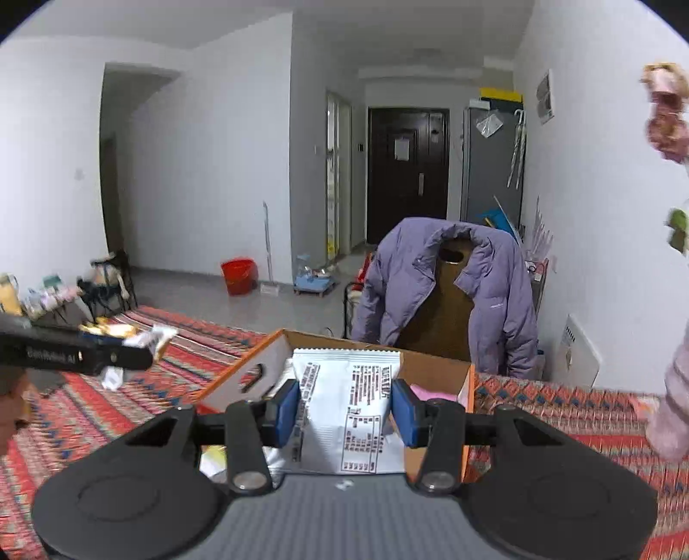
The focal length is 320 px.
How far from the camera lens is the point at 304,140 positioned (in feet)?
8.68

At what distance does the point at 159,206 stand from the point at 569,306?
391.1cm

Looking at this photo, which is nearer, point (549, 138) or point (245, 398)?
point (245, 398)

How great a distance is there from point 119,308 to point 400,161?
3.94 metres

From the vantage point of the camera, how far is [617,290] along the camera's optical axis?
74.7cm

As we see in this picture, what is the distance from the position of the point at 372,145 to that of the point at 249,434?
4.81 meters

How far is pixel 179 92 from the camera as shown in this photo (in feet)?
8.16

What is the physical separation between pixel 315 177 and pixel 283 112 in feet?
2.68

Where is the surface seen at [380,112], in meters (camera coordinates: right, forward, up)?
(0.492, 3.938, 2.860)

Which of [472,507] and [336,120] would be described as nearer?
[472,507]

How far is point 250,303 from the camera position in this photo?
2.75 m

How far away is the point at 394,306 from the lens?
116.9 centimetres

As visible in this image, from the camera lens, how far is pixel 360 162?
416.8 cm

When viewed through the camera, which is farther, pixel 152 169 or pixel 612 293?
pixel 152 169

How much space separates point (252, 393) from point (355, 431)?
37.9cm

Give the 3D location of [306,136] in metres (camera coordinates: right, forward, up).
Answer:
(-0.369, 2.672, 1.645)

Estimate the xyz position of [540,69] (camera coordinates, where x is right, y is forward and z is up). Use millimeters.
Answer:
(1305, 1372, 1628)

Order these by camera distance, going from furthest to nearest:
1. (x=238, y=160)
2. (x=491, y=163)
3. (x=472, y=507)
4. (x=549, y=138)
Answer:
(x=238, y=160)
(x=491, y=163)
(x=549, y=138)
(x=472, y=507)

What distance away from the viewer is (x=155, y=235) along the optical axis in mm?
3315

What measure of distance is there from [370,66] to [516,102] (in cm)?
232.5

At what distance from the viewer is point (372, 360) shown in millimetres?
141

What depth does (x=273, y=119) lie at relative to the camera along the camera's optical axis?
92.67 inches

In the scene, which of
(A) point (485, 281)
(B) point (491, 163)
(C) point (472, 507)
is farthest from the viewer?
(B) point (491, 163)
